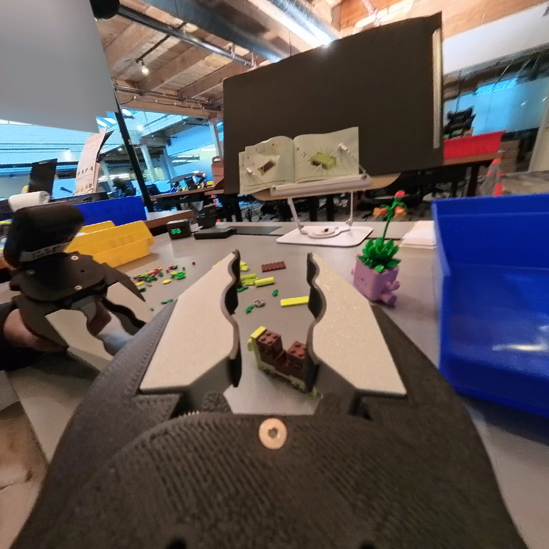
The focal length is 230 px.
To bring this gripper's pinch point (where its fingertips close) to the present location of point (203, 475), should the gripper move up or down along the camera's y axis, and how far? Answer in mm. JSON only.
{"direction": "down", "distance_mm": 53}

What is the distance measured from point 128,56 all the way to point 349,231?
20.196ft

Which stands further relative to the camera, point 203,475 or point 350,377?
point 350,377

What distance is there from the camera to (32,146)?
4.622 metres

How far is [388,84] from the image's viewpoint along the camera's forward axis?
0.440 m

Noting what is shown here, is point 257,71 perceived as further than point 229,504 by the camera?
Yes

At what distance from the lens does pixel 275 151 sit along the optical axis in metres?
0.515

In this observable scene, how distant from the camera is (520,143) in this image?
488.8cm

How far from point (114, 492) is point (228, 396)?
17.7cm

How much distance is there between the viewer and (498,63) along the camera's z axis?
4.365 m

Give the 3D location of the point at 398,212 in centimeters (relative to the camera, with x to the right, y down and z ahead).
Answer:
(12.5, -6.3, 23.2)

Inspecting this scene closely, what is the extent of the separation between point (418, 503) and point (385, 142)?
1.772 ft

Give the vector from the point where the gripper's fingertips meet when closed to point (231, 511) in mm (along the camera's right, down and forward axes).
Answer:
(-8, 55, -113)

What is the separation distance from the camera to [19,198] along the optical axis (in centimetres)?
189.3

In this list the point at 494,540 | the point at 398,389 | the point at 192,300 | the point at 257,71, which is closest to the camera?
the point at 494,540

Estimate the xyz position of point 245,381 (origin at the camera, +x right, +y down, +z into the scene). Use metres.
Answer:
(-0.028, 0.101, 0.217)

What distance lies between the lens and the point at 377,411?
2.27 inches

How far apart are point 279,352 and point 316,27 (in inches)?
190.48

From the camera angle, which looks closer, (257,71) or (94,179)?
(257,71)

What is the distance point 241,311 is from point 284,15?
4.458 meters

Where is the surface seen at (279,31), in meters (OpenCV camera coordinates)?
(0.082, -3.769, 3.566)

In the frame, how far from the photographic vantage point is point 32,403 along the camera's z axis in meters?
0.229

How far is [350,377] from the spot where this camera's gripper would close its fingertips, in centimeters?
10.0

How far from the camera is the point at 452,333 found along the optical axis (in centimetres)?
23.1

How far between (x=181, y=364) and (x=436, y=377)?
0.074 metres

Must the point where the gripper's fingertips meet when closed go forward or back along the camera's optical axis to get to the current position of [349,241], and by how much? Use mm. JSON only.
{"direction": "forward", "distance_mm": 385}

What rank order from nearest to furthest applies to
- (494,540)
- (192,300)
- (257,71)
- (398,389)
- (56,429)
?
(494,540)
(398,389)
(192,300)
(56,429)
(257,71)
